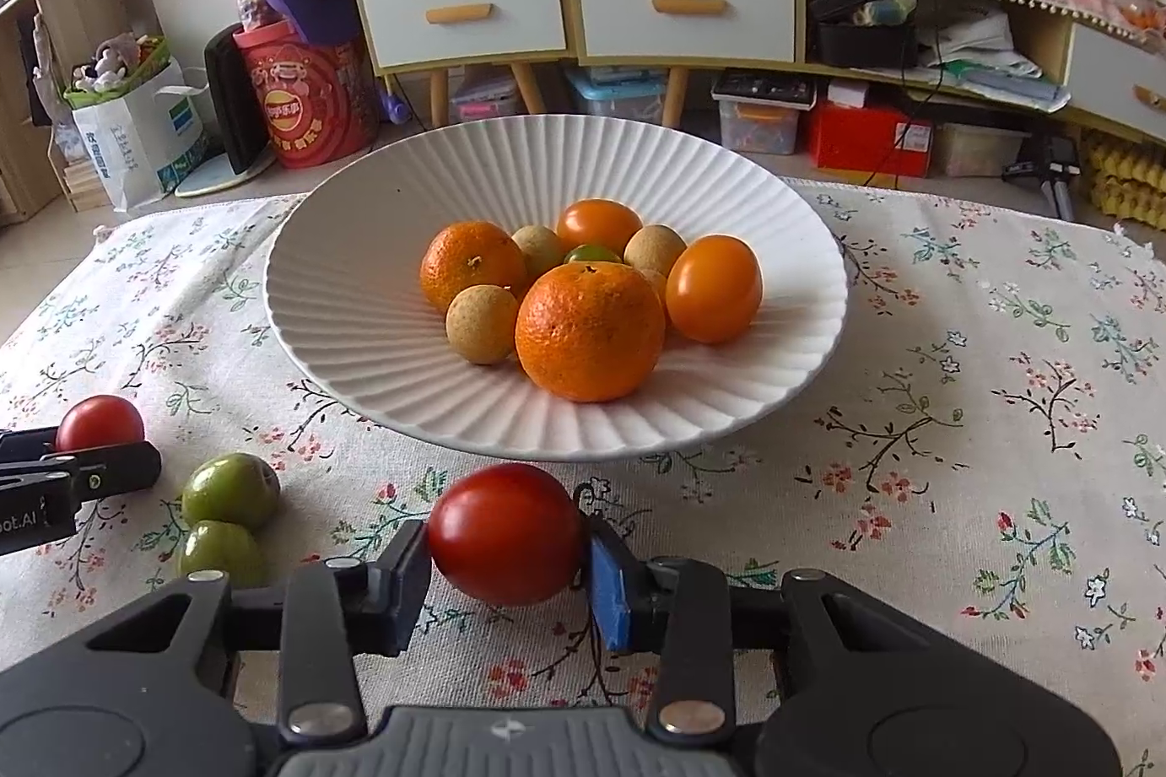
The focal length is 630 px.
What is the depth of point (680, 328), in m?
0.190
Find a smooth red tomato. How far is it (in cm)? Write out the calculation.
Pixel: (508, 530)
Edges: (445, 576), (570, 497)
Size in pixels = sqrt((570 - 445)**2 + (576 - 497)**2) = 148 px
Real size ~ 3.2 cm
Depth = focal length * real size / size in pixels = 630 * 3.2 / 148 = 13.6 cm
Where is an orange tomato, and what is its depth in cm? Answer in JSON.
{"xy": [714, 289], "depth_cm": 18.1}
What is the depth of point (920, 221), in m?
0.259
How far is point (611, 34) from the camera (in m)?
0.912
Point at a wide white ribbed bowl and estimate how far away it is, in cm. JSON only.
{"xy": [348, 309], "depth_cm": 20.8}
